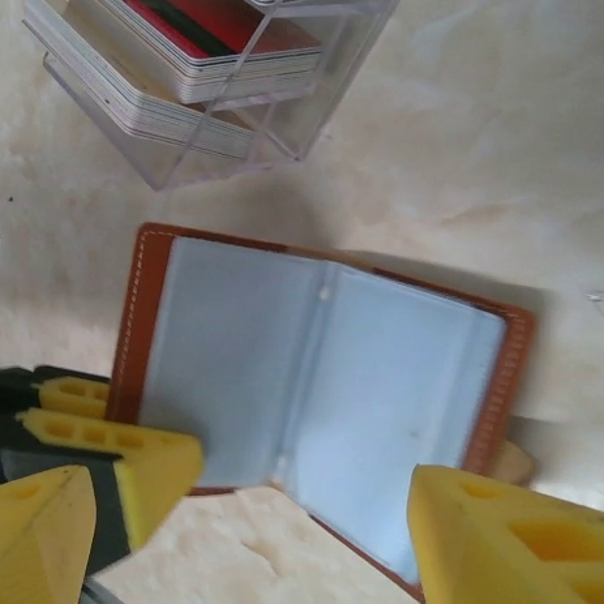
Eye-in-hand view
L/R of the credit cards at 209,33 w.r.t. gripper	Left.
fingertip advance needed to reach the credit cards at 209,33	5 inches.
